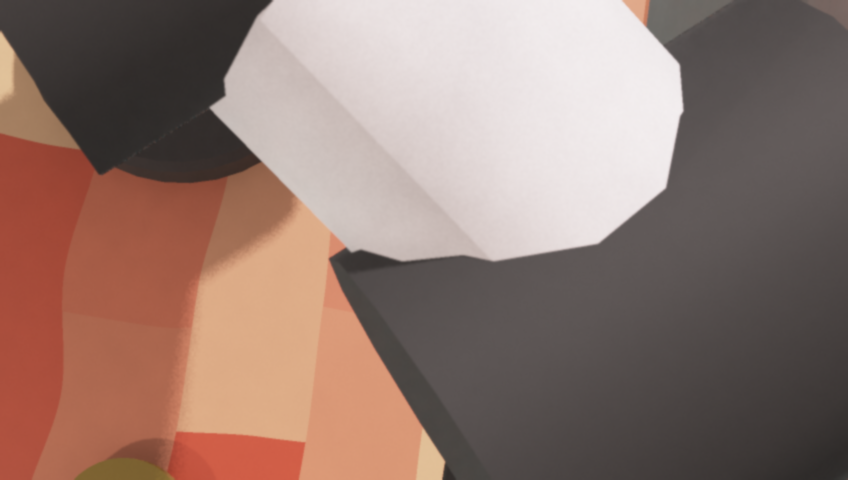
Do you think the spot at (228, 134) or the spot at (567, 337) is closer to the camera? Answer in JSON.
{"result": "spot at (567, 337)"}
Do you think the spot at (749, 408) or the spot at (340, 479) is closer to the camera? Answer in JSON.
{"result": "spot at (749, 408)"}
Do you think the spot at (141, 466) or the spot at (814, 42) is closer to the camera? Answer in JSON.
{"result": "spot at (814, 42)"}
How far is the spot at (814, 42) from the spot at (567, 337)? I need it in cm. Answer in JSON.
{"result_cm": 8.6}
Let me check the distance from the spot at (141, 466) to the spot at (228, 134). I need it in cm. Answer in JSON.
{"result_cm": 15.4}
Give an estimate of the distance between the spot at (749, 408) and the spot at (661, 36). I need it in cm. Answer in JSON.
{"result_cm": 116.0}
The spot at (661, 36) — depth? I need it in cm. Answer in JSON.
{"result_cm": 147.7}
